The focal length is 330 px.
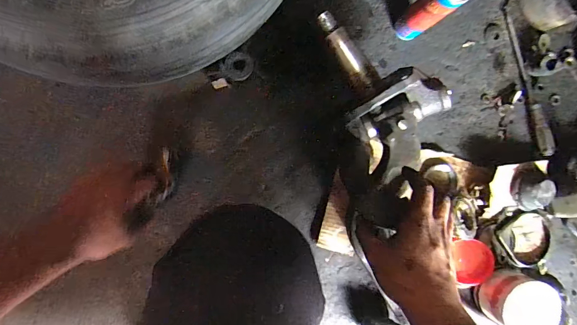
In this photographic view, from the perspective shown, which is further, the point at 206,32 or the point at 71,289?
the point at 71,289

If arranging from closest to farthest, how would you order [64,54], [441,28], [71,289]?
[64,54] → [71,289] → [441,28]

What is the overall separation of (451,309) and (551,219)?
49.8 cm

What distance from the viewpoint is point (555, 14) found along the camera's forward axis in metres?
0.65

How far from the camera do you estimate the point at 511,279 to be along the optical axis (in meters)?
0.69

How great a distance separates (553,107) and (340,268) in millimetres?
539

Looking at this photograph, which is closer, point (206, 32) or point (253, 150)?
point (206, 32)

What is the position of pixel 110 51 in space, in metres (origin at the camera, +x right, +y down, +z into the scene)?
(-0.247, -0.153, 0.435)

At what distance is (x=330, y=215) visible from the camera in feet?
2.19

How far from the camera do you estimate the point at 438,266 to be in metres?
0.38

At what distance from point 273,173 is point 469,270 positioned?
43.2cm

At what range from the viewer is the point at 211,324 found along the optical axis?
13.86 inches

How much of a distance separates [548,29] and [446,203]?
0.50 meters

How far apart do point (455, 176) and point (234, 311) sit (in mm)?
530

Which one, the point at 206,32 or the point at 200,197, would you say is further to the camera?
the point at 200,197

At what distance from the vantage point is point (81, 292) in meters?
0.61

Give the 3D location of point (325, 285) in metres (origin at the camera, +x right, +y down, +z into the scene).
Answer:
(0.070, 0.244, 0.676)

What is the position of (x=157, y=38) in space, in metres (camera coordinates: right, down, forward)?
(-0.182, -0.172, 0.442)

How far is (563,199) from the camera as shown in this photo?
2.394ft

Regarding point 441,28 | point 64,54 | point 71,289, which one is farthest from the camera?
point 441,28

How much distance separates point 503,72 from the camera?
0.70 metres

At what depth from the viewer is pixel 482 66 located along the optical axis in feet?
2.29

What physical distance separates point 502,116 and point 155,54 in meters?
0.67
